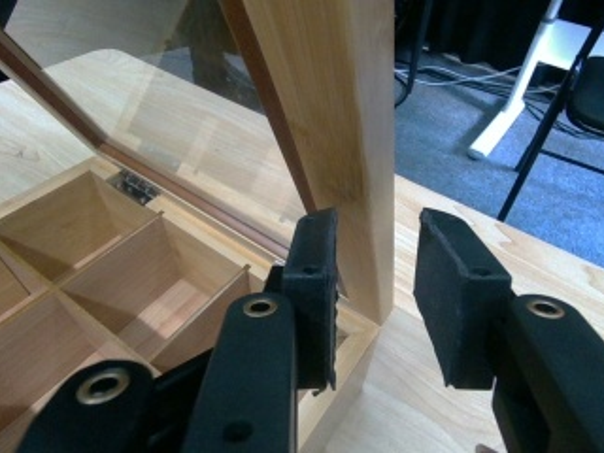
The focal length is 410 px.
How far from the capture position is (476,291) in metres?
0.072

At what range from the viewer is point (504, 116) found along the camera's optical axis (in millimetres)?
1539

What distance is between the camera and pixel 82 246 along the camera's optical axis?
1.014 feet

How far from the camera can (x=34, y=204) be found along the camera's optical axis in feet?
0.873

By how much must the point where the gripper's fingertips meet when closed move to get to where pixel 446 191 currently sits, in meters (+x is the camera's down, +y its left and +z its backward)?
(-0.120, -0.449, -1.179)

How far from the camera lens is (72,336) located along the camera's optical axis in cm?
24.4

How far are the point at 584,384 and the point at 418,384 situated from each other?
0.748ft

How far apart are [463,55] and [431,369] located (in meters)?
1.957

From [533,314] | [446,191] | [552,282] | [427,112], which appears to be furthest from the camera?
[427,112]

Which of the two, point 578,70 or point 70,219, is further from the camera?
point 578,70

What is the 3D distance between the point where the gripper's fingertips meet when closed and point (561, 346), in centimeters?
5.9

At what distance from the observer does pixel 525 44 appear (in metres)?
1.700

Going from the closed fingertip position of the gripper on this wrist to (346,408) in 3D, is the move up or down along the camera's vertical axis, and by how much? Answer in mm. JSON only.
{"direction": "down", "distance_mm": 100}

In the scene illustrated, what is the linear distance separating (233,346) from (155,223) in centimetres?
21.1

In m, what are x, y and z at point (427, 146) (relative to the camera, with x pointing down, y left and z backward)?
(-0.293, -0.459, -1.461)

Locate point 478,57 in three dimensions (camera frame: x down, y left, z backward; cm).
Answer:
(-79.3, -82.8, -184.9)

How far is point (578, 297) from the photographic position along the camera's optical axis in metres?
0.305

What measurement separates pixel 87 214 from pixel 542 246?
0.362 metres

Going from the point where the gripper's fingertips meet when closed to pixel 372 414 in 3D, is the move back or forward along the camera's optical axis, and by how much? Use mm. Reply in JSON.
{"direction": "forward", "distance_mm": 136}

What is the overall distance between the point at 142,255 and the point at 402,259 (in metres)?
0.192

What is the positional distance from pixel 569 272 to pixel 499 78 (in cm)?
174.9

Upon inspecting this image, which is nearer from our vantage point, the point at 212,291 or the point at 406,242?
the point at 212,291

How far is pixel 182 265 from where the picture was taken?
0.941ft

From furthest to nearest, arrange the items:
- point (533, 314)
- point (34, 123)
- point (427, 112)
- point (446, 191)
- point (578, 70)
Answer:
point (427, 112) → point (446, 191) → point (578, 70) → point (34, 123) → point (533, 314)

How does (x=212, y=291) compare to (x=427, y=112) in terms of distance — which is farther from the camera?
(x=427, y=112)

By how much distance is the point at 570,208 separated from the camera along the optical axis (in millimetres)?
1243

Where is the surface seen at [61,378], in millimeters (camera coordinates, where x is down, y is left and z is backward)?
(90, 141, -254)
